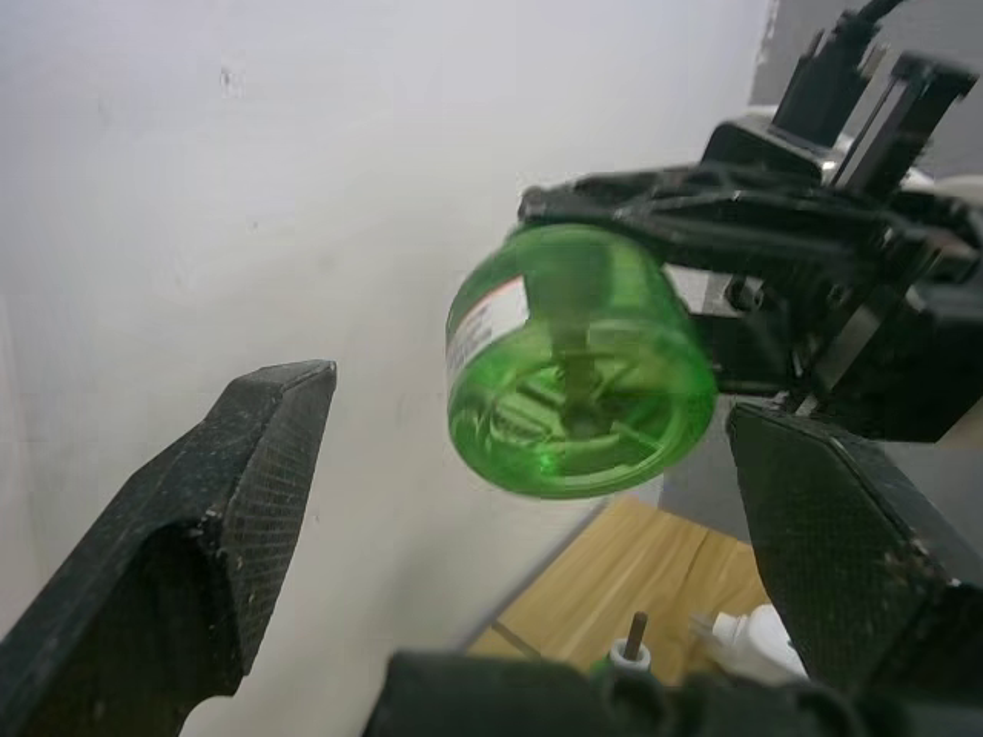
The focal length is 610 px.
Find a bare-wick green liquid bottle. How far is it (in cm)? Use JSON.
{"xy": [581, 387], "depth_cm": 10.4}
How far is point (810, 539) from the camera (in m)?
0.077
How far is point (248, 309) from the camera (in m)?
0.202
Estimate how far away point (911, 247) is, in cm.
11.9
